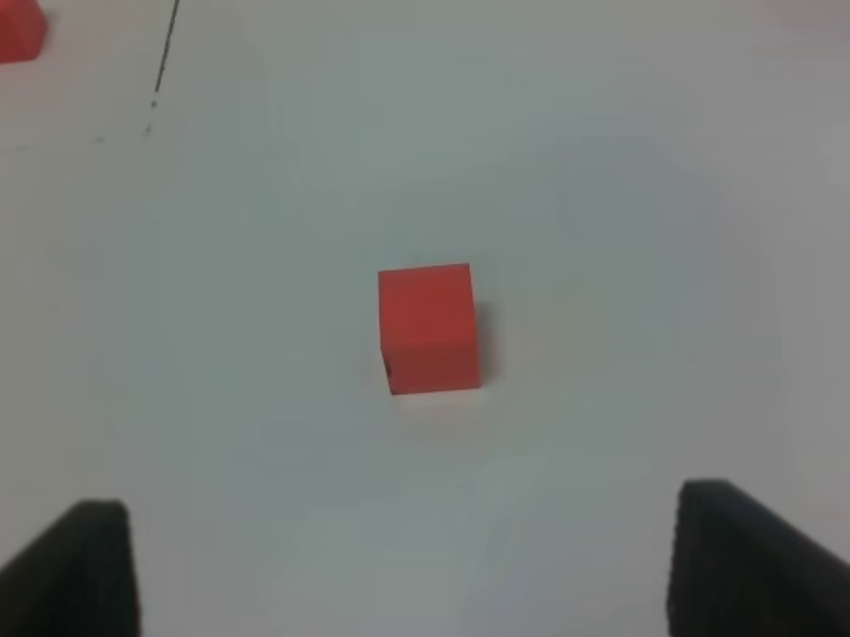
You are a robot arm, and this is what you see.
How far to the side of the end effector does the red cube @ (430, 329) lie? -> It's 3.1cm to the right.
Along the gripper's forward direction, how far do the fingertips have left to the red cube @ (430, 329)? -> About 23.4cm.
